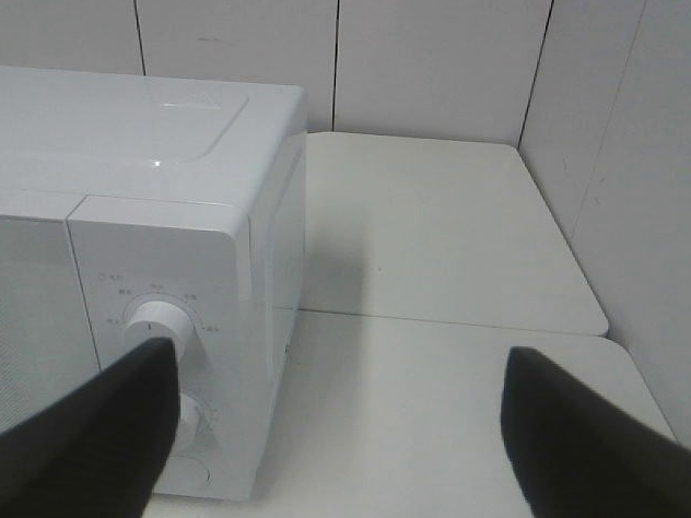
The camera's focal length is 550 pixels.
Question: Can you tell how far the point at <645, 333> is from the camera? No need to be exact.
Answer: 57 cm

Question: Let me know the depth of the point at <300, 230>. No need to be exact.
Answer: 57 cm

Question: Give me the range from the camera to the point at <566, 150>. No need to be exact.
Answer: 82 cm

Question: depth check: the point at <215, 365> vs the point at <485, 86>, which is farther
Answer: The point at <485, 86>

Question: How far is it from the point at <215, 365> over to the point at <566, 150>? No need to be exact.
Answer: 67 cm

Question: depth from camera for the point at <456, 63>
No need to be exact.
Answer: 98 cm

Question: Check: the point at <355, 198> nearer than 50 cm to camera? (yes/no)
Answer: No

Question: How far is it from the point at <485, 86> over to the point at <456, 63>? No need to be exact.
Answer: 7 cm

